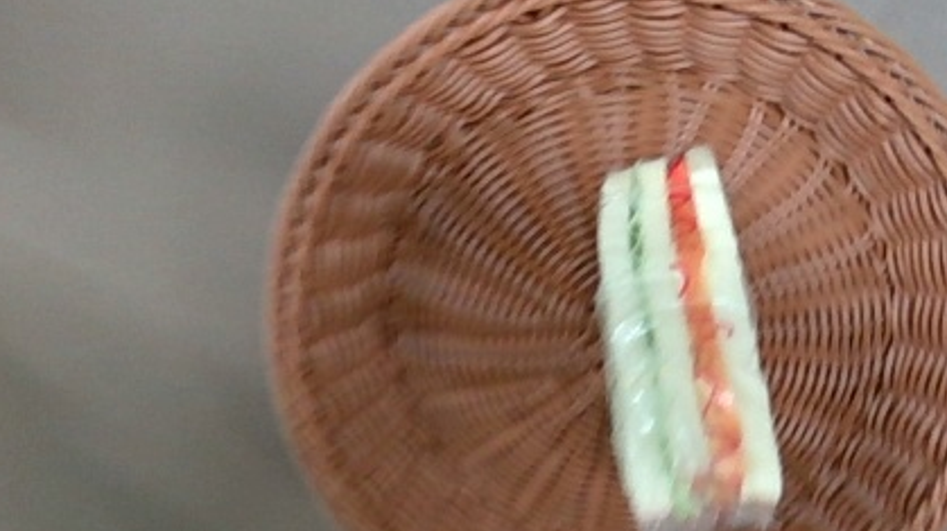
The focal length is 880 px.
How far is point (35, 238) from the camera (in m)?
0.411
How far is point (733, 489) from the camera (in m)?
0.273
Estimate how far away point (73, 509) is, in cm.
45.0
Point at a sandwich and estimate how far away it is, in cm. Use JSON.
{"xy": [688, 344], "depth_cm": 29.8}
